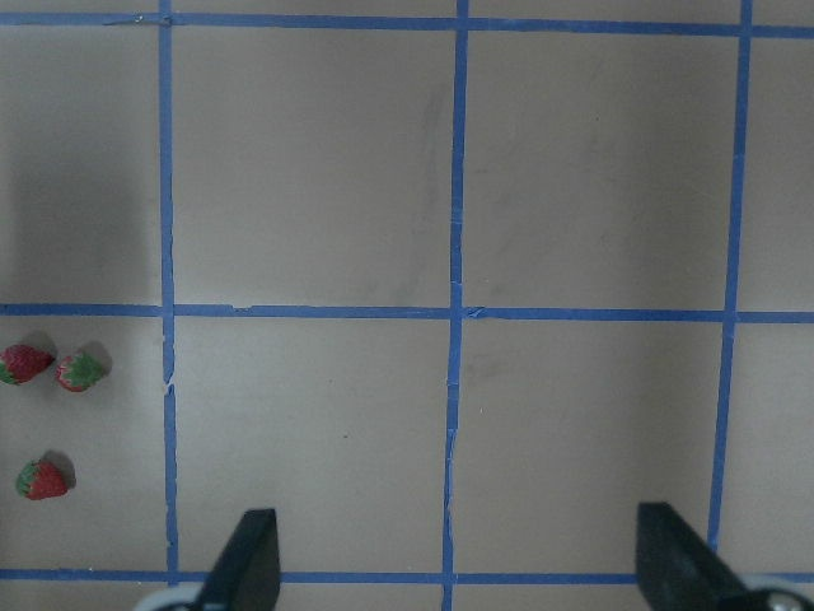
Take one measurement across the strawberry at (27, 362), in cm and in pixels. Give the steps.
Physical size ~ 2.8 cm
Edge pixels: (27, 346), (27, 381)
Size in pixels = 381 - 346 = 35 px
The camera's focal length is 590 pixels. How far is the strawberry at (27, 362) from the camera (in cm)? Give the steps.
Distance from the camera = focal length * physical size / size in pixels = 590 * 2.8 / 35 = 47.2 cm
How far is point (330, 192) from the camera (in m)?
0.49
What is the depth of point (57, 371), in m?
0.48
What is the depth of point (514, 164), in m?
0.49
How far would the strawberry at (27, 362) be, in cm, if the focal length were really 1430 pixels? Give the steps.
Distance from the camera = focal length * physical size / size in pixels = 1430 * 2.8 / 35 = 114.4 cm
